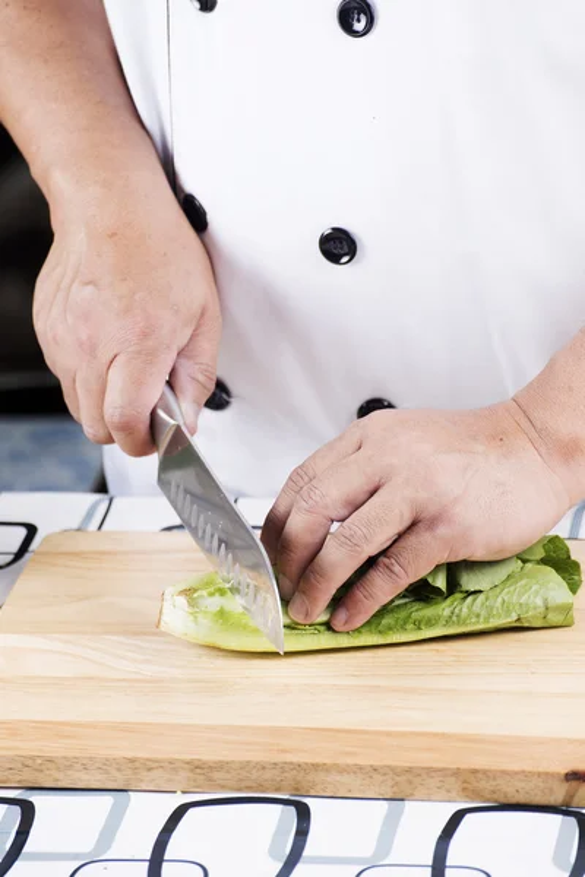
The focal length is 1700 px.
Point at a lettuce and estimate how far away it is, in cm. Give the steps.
Pixel: (402, 616)
Edge pixels: (160, 627), (578, 586)
Apparent size = sqrt((578 - 160)**2 + (627 - 586)**2) = 420 px
Actual size ~ 19.3 cm
Depth = focal length * actual size / apparent size = 1700 * 19.3 / 420 = 78.1 cm
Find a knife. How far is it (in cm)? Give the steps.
Pixel: (214, 518)
Edge pixels: (155, 407), (281, 652)
Apparent size = sqrt((281 - 155)**2 + (652 - 407)**2) = 276 px
Actual size ~ 12.3 cm
Depth = focal length * actual size / apparent size = 1700 * 12.3 / 276 = 75.8 cm
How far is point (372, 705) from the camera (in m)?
0.734
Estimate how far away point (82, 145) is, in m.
0.854
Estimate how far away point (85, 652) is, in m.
0.775
